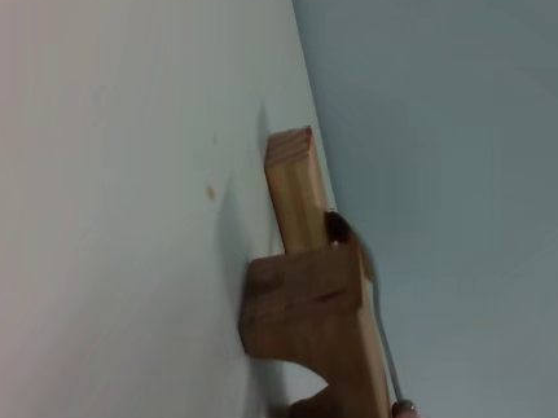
estimated depth of the surface at <501, 124> (cm): 49.9
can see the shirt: False.
measured depth of the blocks at <315, 319> (cm): 17.6
